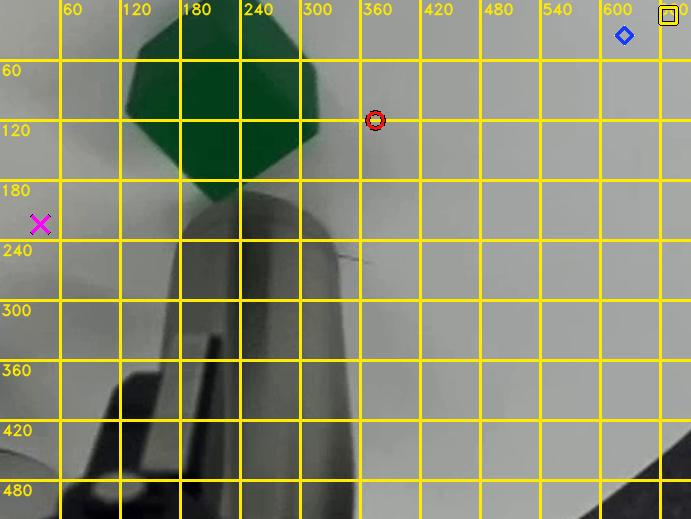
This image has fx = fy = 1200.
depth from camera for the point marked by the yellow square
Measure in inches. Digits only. 18.2
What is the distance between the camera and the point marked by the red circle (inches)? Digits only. 19.2
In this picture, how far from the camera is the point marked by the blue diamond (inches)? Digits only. 18.4
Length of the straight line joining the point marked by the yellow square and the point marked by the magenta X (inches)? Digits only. 10.6
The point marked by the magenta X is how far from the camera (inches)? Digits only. 20.1
